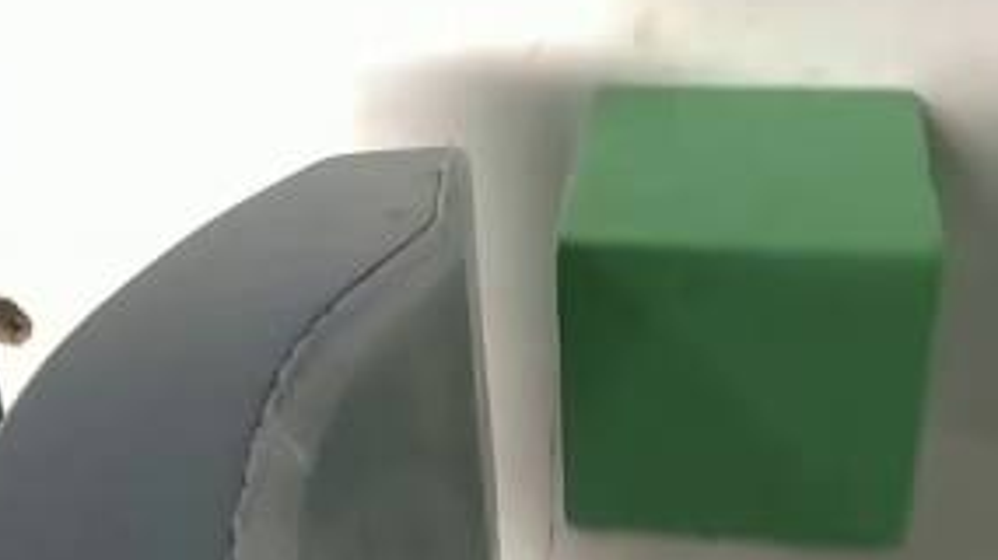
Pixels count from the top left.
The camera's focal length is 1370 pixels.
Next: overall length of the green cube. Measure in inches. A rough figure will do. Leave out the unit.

2

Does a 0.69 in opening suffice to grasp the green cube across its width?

no

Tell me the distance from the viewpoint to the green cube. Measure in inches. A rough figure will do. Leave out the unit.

5

